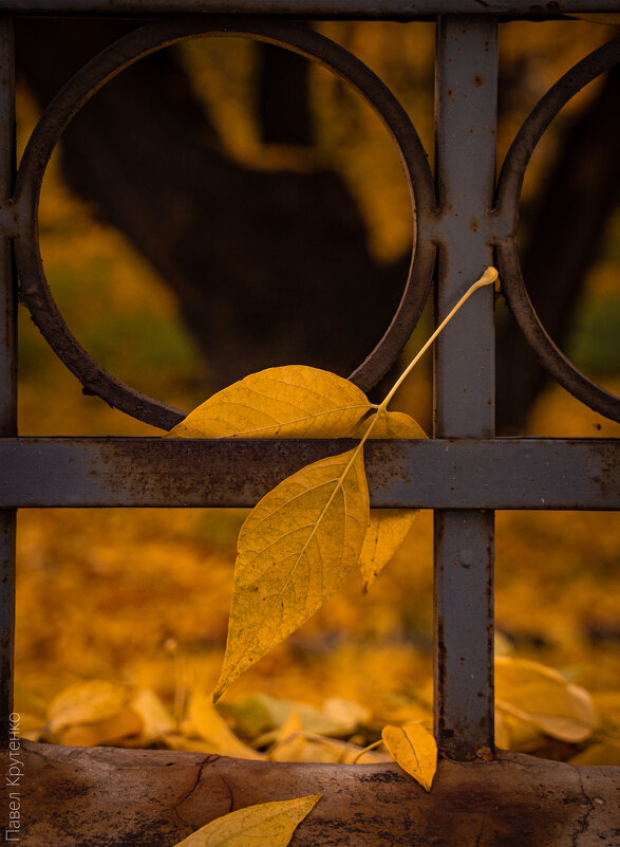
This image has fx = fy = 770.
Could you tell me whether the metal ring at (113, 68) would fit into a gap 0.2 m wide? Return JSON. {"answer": true}
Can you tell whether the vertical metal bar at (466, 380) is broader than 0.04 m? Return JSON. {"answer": false}
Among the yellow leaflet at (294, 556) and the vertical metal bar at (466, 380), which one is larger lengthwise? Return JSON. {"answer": "vertical metal bar"}
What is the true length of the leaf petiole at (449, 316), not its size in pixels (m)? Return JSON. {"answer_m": 0.064}
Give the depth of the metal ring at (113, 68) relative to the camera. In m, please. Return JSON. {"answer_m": 0.268}
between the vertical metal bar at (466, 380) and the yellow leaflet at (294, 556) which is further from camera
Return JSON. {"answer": "vertical metal bar"}
